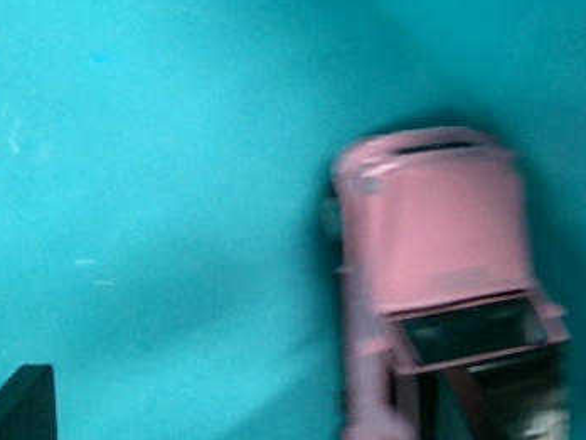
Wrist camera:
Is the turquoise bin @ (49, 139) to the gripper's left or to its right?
left

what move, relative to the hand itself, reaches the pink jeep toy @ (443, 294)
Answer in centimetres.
4.6 right, then 2.5 up, then 0.7 back

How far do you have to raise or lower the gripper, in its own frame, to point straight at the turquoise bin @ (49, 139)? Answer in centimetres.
6.2 up

